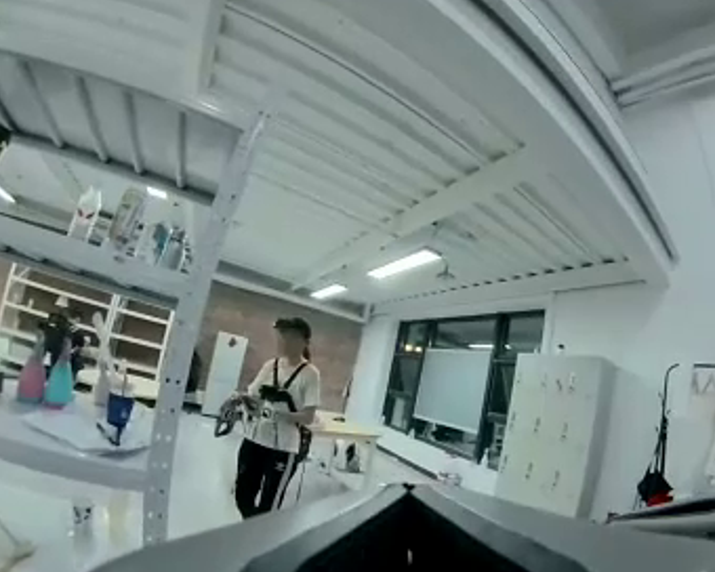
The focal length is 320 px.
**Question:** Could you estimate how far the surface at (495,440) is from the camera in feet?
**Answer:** 11.7

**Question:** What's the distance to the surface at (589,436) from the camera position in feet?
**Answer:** 6.7

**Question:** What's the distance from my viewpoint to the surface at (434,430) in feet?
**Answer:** 14.6

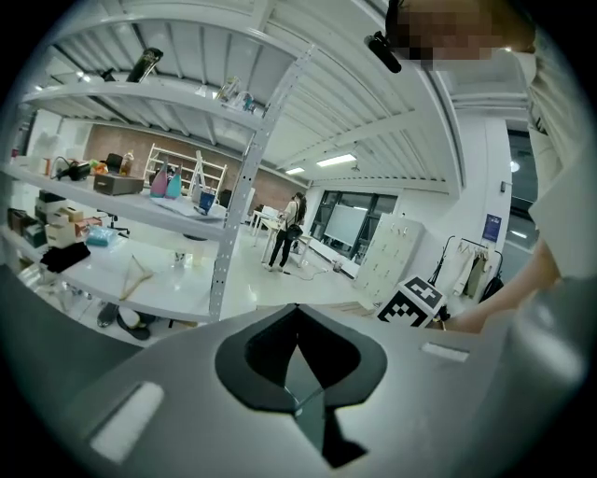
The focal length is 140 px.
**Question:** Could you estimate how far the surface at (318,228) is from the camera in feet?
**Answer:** 17.3

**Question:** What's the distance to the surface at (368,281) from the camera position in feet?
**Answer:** 9.1

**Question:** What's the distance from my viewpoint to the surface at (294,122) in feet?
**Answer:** 7.7

